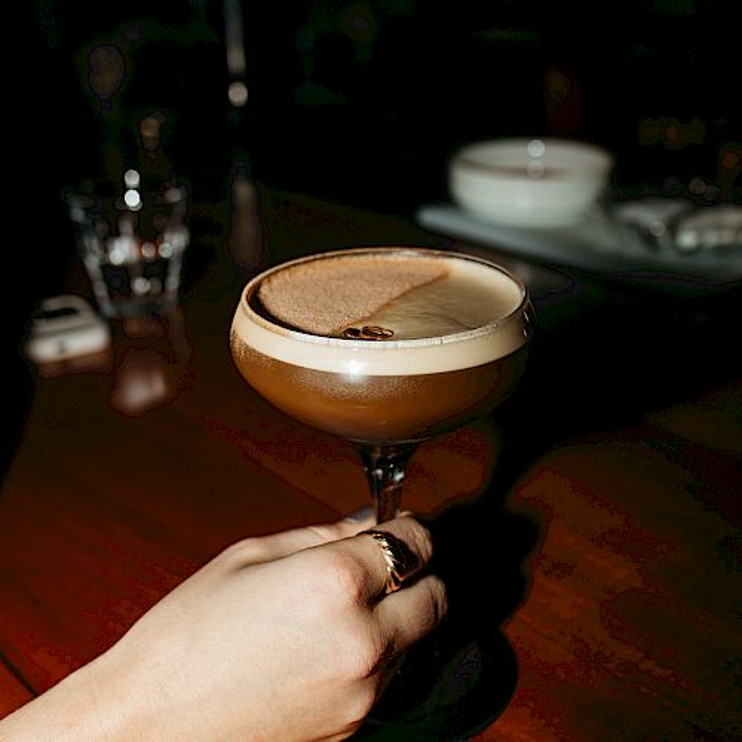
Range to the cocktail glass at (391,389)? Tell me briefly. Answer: 426 millimetres or so.
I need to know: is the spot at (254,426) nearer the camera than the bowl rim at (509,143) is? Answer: Yes
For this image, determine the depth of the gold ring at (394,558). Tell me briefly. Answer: Close to 400 millimetres.
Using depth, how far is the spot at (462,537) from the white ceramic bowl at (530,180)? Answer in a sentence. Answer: It comes to 535 millimetres.
